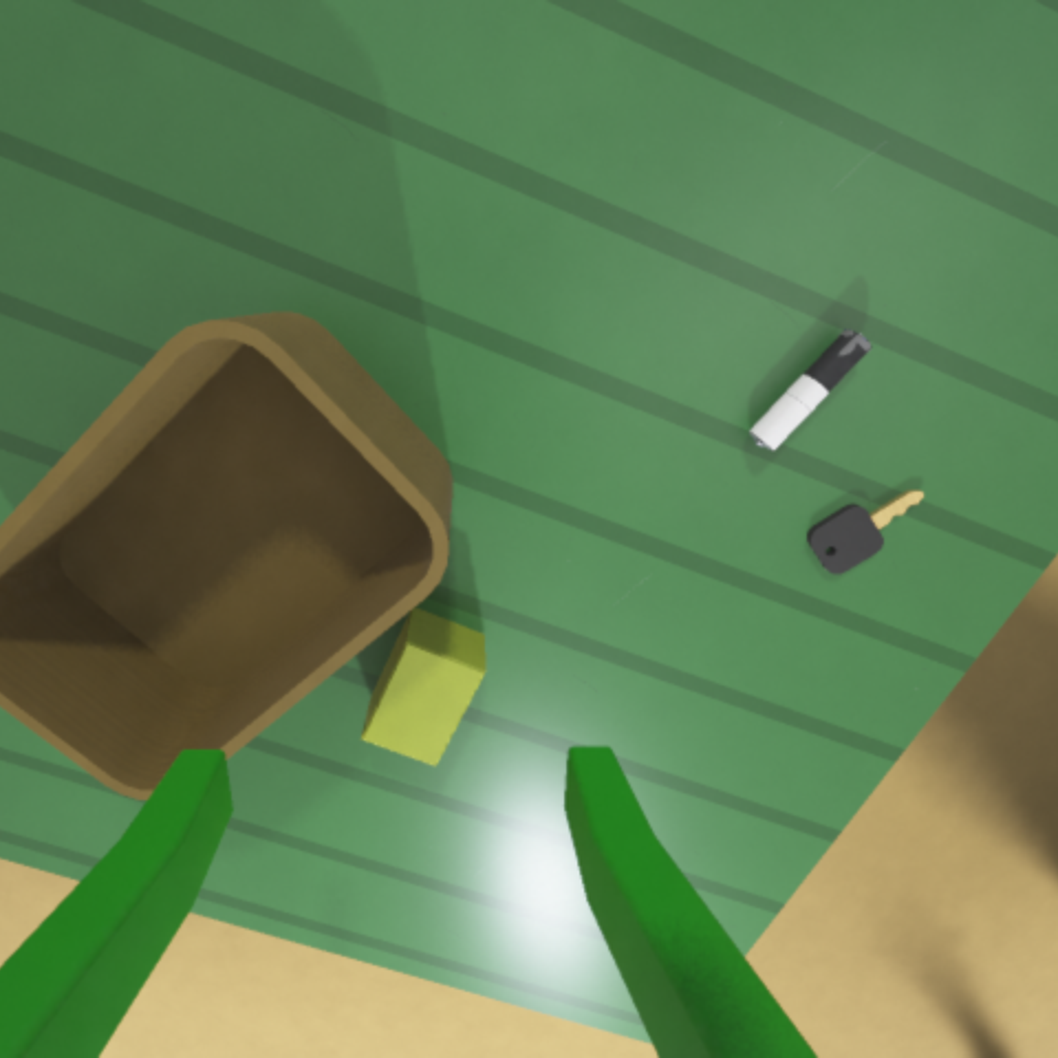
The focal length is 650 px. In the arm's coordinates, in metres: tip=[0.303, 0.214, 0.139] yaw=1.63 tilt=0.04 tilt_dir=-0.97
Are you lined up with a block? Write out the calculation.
Block: at (426, 686)
Spot straight below the gripper: (429, 559)
Error right in the picture ≈ 0.000 m
Error up in the picture ≈ -0.039 m
Picture right, in the arm's axes = (cos(yaw), sin(yaw)) = (cos(1.63), sin(1.63)) = (-0.059, 0.998)
Picture up, in the arm's axes = (-sin(yaw), cos(yaw)) = (-0.998, -0.059)
Move = error right * picture right + error up * picture up = 0.000 * (-0.059, 0.998) + (-0.039) * (-0.998, -0.059) = (0.039, 0.002) m
Goal = tip + move = (0.303, 0.214) + (0.039, 0.002) = (0.342, 0.216) m
Length of the move = sqrt(0.039^2 + 0.002^2) = 0.039 m
Lined up (within 0.02 m)? 0.039 >= 0.02, so no
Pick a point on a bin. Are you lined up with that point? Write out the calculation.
Bin: at (203, 552)
Spot straight below the gripper: (429, 559)
Error right in the picture ≈ -0.087 m
Error up in the picture ≈ 0.004 m
Picture right, in the arm's axes = (cos(yaw), sin(yaw)) = (cos(1.63), sin(1.63)) = (-0.059, 0.998)
Picture up, in the arm's axes = (-sin(yaw), cos(yaw)) = (-0.998, -0.059)
Move = error right * picture right + error up * picture up = -0.087 * (-0.059, 0.998) + 0.004 * (-0.998, -0.059) = (0.001, -0.087) m
Goal = tip + move = (0.303, 0.214) + (0.001, -0.087) = (0.304, 0.127) m
Length of the move = sqrt(0.001^2 + (-0.087)^2) = 0.087 m
Lined up (within 0.02 m)? 0.087 >= 0.02, so no
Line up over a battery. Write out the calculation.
Battery: at (810, 389)
Spot straight below the gripper: (429, 559)
Error right in the picture ≈ 0.129 m
Error up in the picture ≈ 0.067 m
Picture right, in the arm's axes = (cos(yaw), sin(yaw)) = (cos(1.63), sin(1.63)) = (-0.059, 0.998)
Picture up, in the arm's axes = (-sin(yaw), cos(yaw)) = (-0.998, -0.059)
Move = error right * picture right + error up * picture up = 0.129 * (-0.059, 0.998) + 0.067 * (-0.998, -0.059) = (-0.074, 0.125) m
Goal = tip + move = (0.303, 0.214) + (-0.074, 0.125) = (0.229, 0.339) m
Length of the move = sqrt((-0.074)^2 + 0.125^2) = 0.145 m
Lined up before the move (within 0.02 m)? 0.145 >= 0.02, so no
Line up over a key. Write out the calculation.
Key: at (854, 532)
Spot straight below the gripper: (429, 559)
Error right in the picture ≈ 0.159 m
Error up in the picture ≈ 0.014 m
Picture right, in the arm's axes = (cos(yaw), sin(yaw)) = (cos(1.63), sin(1.63)) = (-0.059, 0.998)
Picture up, in the arm's axes = (-sin(yaw), cos(yaw)) = (-0.998, -0.059)
Move = error right * picture right + error up * picture up = 0.159 * (-0.059, 0.998) + 0.014 * (-0.998, -0.059) = (-0.023, 0.158) m
Goal = tip + move = (0.303, 0.214) + (-0.023, 0.158) = (0.280, 0.372) m
Length of the move = sqrt((-0.023)^2 + 0.158^2) = 0.160 m
Lined up before the move (within 0.02 m)? 0.160 >= 0.02, so no
